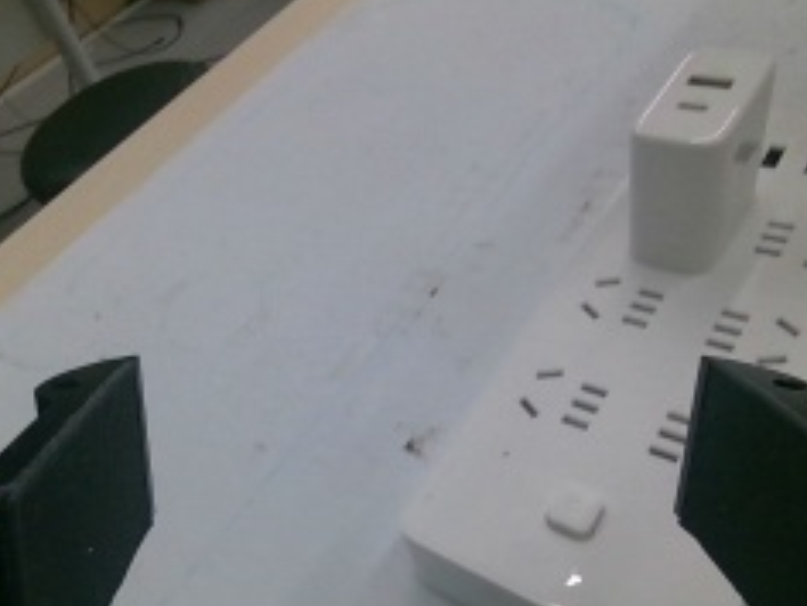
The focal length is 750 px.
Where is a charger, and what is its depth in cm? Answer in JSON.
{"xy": [702, 152], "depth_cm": 20.3}
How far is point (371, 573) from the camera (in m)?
0.233
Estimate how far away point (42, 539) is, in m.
0.074
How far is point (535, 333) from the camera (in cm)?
23.7
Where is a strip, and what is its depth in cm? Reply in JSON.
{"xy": [665, 429], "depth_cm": 20.3}
